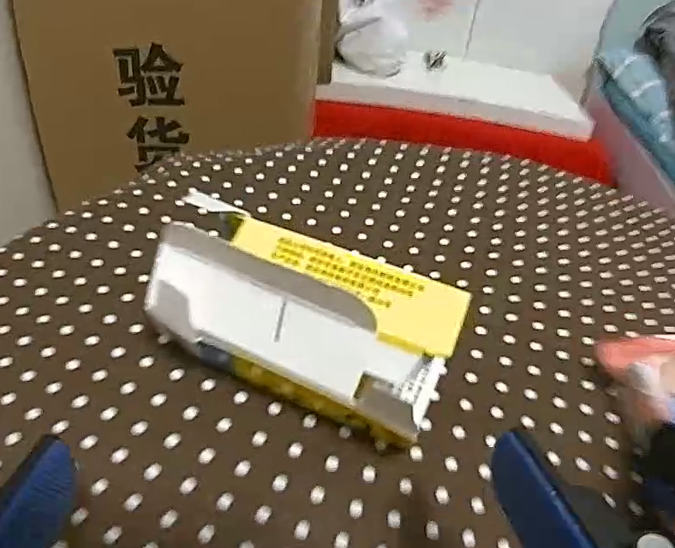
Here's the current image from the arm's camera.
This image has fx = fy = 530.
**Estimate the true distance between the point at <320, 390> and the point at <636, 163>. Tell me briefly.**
About 126.8cm apart.

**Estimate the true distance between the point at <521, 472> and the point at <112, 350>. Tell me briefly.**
About 14.0cm apart.

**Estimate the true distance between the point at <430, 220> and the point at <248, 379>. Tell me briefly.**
About 12.5cm apart.

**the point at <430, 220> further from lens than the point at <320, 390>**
yep

